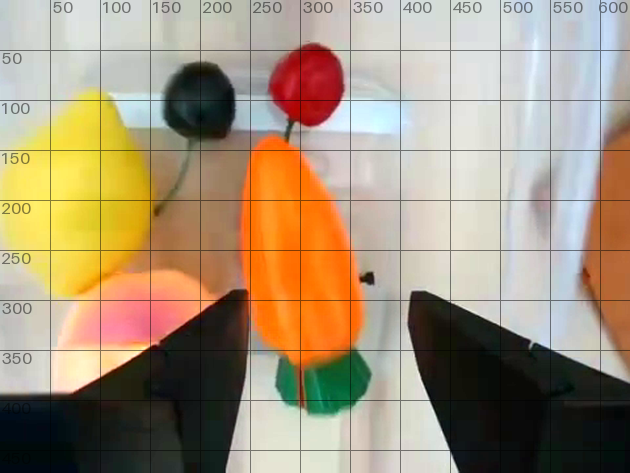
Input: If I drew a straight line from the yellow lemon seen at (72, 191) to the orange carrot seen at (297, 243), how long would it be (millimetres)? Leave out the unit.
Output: 61
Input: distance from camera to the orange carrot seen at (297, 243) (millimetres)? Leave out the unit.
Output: 117
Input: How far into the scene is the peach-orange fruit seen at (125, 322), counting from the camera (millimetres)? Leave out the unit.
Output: 116
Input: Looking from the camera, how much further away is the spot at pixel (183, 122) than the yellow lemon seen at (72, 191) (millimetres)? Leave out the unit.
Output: 20
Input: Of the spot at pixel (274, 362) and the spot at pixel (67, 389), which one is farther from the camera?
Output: spot at pixel (274, 362)
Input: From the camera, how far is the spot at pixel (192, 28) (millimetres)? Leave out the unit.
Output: 137
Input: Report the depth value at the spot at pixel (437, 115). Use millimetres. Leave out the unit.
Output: 155
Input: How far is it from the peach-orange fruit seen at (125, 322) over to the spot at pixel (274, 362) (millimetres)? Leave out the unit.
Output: 64
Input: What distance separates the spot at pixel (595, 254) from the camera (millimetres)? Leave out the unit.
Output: 175
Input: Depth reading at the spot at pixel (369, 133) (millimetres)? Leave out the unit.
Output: 152
